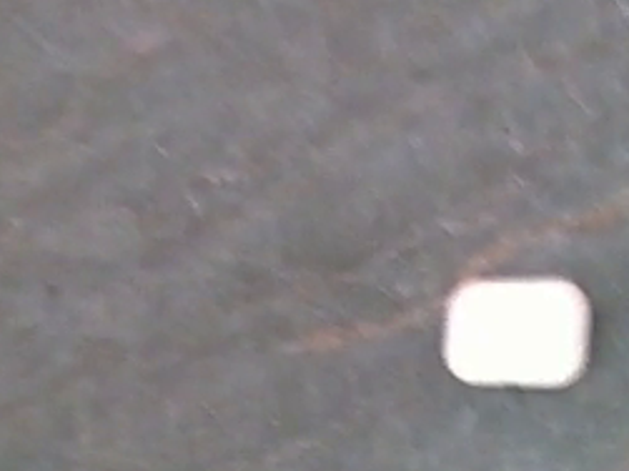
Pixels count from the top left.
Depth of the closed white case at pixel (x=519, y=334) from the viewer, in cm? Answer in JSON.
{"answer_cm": 39.8}
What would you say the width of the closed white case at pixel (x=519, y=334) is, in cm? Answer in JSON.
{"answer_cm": 6.0}
